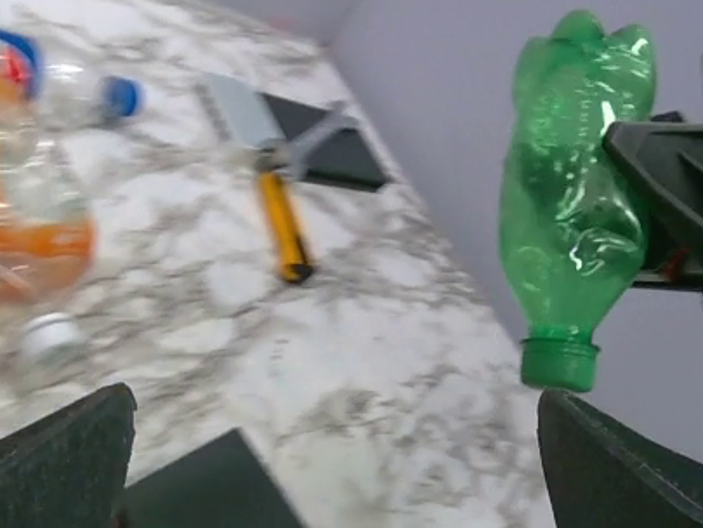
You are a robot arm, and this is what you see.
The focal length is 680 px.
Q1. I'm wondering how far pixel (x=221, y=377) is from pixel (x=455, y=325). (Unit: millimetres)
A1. 345 millimetres.

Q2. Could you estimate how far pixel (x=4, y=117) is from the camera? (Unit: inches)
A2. 16.4 inches.

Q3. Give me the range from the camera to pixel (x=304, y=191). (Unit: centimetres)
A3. 71.8 centimetres.

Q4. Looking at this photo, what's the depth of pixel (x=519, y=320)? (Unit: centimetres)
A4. 84.4 centimetres.

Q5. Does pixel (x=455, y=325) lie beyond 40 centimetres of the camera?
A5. Yes.

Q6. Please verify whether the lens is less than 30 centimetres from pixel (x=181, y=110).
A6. No.

